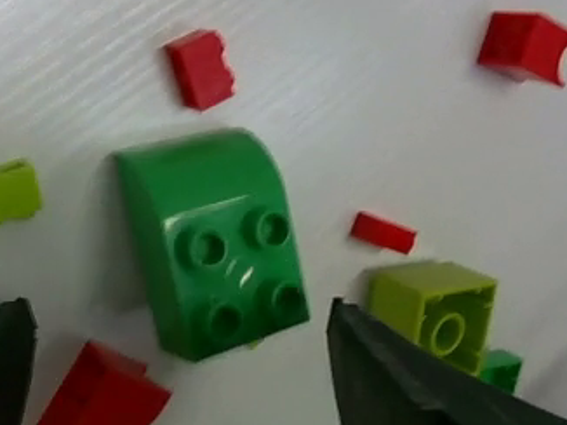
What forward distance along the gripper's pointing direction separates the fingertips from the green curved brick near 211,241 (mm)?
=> Approx. 10 mm.
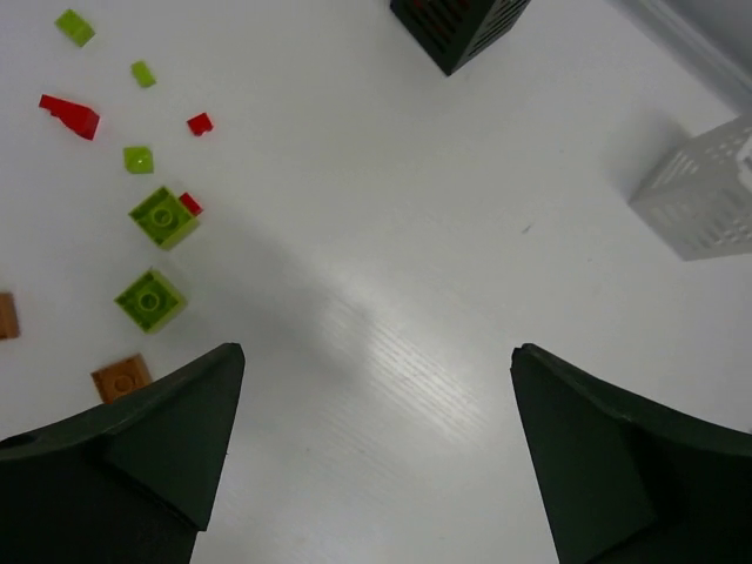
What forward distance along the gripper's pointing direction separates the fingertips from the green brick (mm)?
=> Approx. 168 mm.
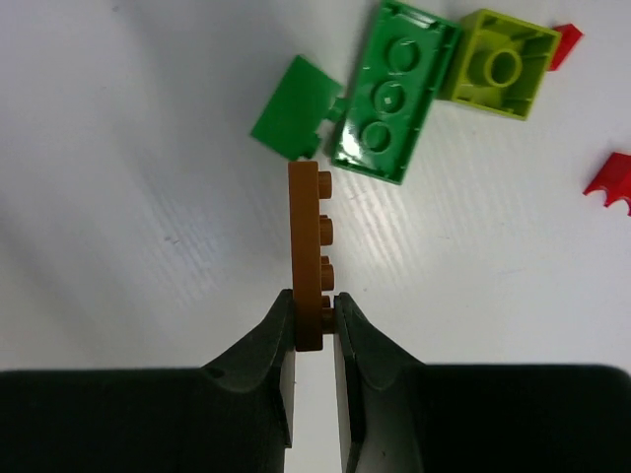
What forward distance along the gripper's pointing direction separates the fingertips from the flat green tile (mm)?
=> Approx. 37 mm.
